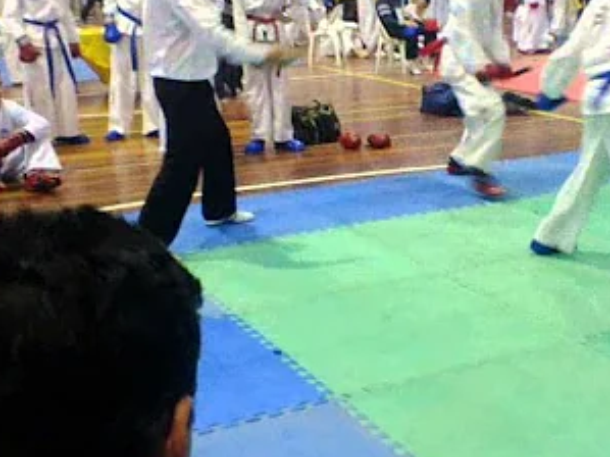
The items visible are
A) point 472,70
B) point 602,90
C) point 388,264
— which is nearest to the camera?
point 602,90

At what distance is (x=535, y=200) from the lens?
6183 millimetres

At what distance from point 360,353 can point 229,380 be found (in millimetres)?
523

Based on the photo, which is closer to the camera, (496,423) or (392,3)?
(496,423)

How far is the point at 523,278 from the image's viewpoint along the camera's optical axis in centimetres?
472

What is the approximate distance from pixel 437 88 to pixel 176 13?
15.1ft

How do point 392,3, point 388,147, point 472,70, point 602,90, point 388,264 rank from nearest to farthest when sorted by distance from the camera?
point 602,90 < point 388,264 < point 472,70 < point 388,147 < point 392,3

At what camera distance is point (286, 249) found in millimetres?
5408

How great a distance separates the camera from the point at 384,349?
402 centimetres

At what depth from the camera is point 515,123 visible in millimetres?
8784

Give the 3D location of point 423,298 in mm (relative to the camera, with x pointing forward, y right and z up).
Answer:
(4543, 538, -318)

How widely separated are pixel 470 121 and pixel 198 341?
577 centimetres

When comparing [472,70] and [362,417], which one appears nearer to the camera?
[362,417]

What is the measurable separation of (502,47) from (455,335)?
2965 millimetres

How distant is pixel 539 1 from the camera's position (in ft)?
47.1

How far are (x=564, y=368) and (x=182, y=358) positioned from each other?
9.92ft

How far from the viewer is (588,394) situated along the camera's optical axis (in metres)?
3.51

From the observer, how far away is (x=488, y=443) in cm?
323

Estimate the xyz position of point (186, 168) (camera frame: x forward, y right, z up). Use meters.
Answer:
(5.22, -0.60, 0.31)

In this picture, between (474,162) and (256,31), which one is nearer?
(474,162)

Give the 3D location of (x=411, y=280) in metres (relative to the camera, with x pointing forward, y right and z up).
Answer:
(4.80, 0.51, -0.25)

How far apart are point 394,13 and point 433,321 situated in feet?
28.2

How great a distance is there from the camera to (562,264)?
4894mm
